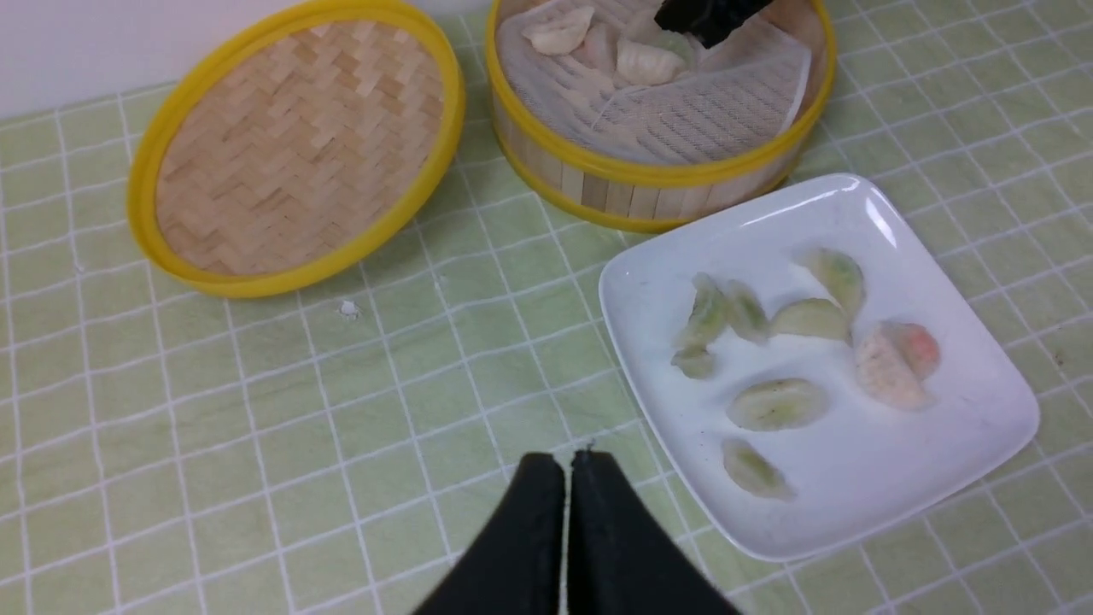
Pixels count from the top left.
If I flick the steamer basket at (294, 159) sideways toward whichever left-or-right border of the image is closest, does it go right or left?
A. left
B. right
A. left
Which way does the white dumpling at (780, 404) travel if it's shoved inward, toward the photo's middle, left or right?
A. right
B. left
B. left
